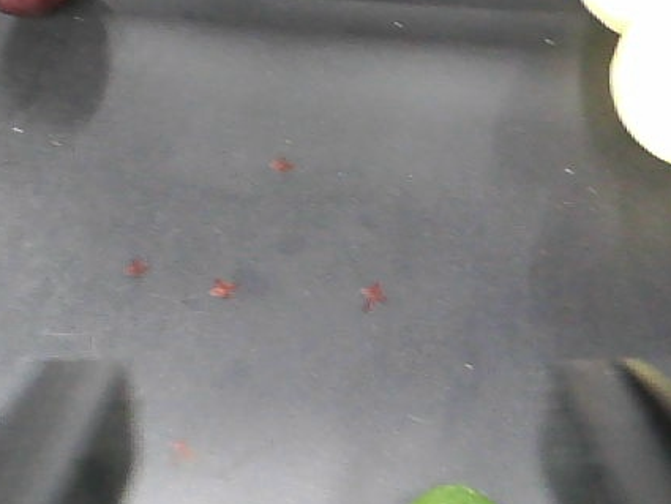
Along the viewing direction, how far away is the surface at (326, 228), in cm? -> 39 centimetres
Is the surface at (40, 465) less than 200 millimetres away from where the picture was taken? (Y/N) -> Y
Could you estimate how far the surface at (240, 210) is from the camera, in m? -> 0.41 metres
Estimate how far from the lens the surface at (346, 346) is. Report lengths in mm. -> 358 millimetres
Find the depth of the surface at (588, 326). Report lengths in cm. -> 35 centimetres
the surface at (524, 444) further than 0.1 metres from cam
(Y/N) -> Y
